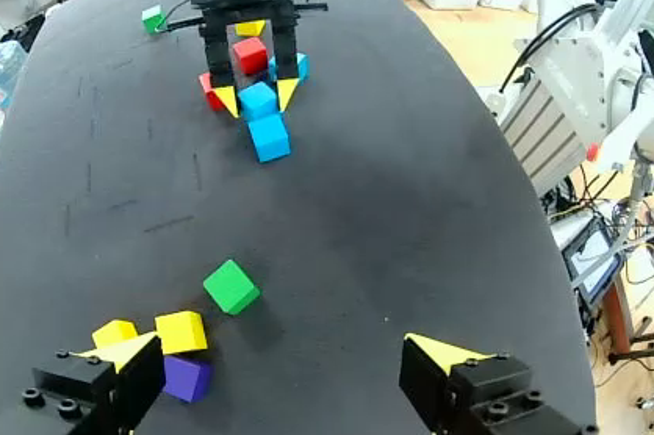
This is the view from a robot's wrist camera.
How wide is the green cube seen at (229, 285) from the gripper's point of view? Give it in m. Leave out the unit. 0.031
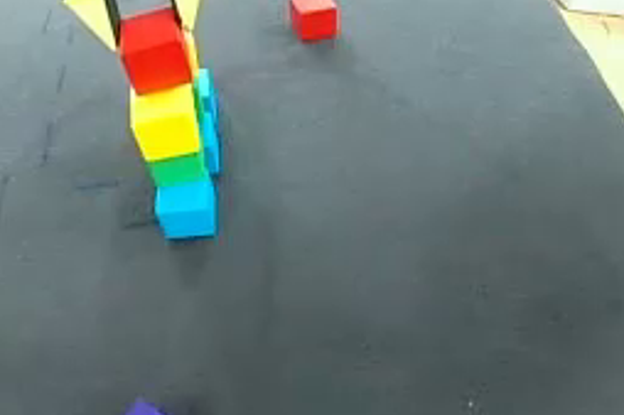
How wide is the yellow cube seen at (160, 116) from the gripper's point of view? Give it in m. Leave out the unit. 0.032
